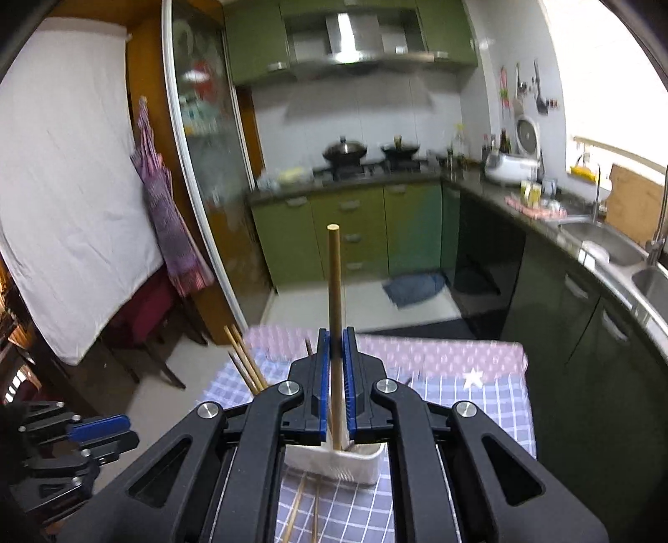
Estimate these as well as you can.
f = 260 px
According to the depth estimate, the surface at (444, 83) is 1.55 m from the camera.
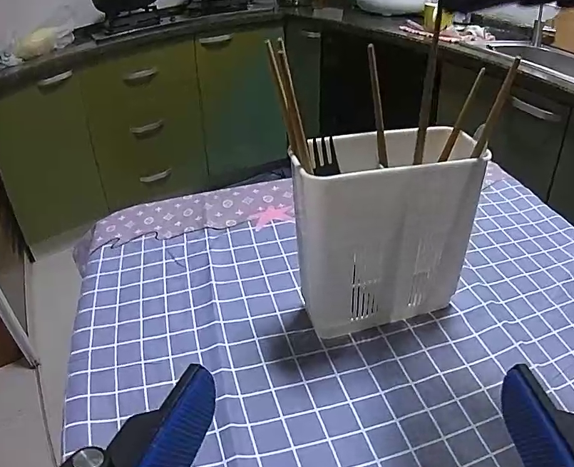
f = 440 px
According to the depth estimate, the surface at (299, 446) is 0.29 m from the camera.
